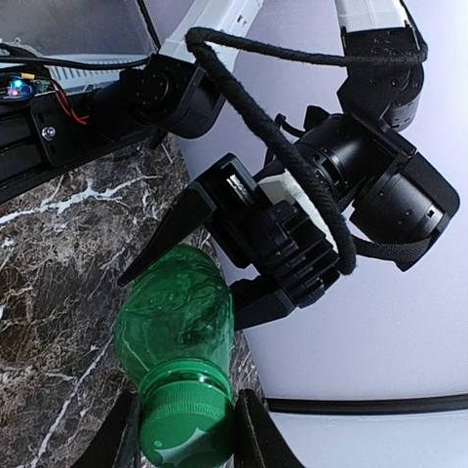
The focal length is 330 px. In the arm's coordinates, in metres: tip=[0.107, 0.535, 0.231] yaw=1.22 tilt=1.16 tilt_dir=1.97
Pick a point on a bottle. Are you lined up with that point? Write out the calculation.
Bottle: at (174, 333)
Spot straight below the gripper: (189, 404)
Gap right in the picture: about 0.034 m (measured in the arm's xy plane; from this camera angle, the point appears left of the landing spot)
Gap up in the picture: about 0.019 m
Picture right, in the arm's axes = (cos(yaw), sin(yaw)) = (cos(1.22), sin(1.22)) = (0.344, 0.939)
Picture up, in the arm's axes = (-sin(yaw), cos(yaw)) = (-0.939, 0.344)
Move = gap right * picture right + gap up * picture up = 0.034 * (0.344, 0.939) + 0.019 * (-0.939, 0.344) = (-0.006, 0.038) m
Goal = tip + move = (0.107, 0.535) + (-0.006, 0.038) = (0.101, 0.573) m
Distance to move = sqrt((-0.006)^2 + 0.038^2) = 0.038 m
Lined up (within 0.02 m)? 0.038 >= 0.02, so no
